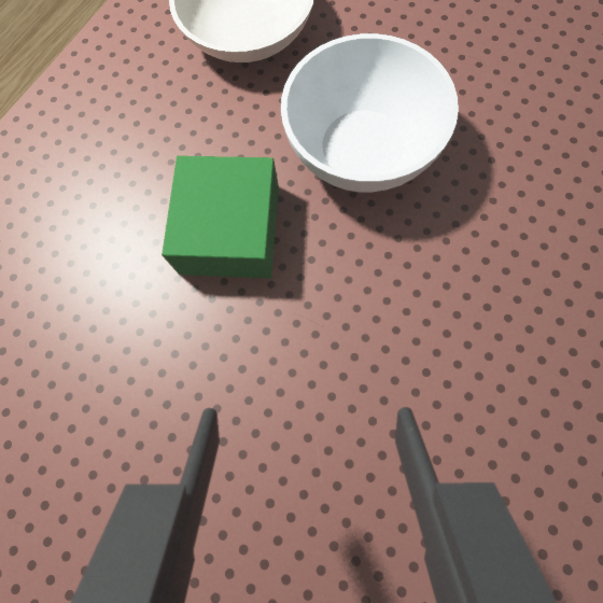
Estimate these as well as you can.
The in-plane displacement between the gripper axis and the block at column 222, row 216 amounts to 1.7 inches left and 2.0 inches up.
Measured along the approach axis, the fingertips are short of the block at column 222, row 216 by 4.2 inches.
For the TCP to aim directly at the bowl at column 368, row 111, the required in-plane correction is 1.6 inches right and 4.0 inches up.
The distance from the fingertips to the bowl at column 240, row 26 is 10.8 inches.
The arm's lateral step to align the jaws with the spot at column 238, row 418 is 1.4 inches left.
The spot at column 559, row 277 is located 6.9 inches from the end effector's fingertips.
